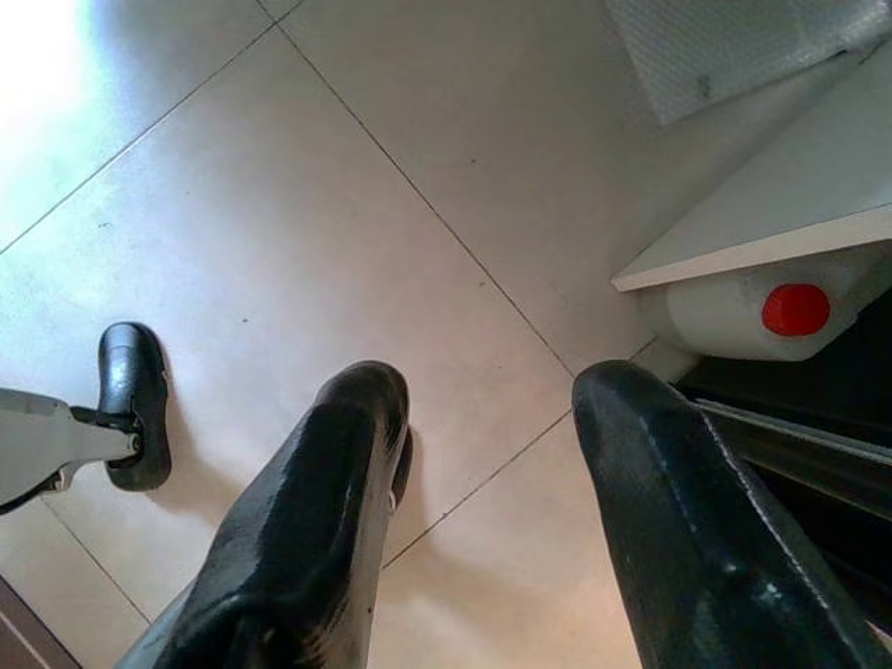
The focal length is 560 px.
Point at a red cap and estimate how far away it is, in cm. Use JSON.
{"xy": [797, 307], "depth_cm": 43.0}
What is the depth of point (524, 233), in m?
0.665
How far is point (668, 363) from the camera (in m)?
0.671
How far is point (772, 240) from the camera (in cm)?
37.8
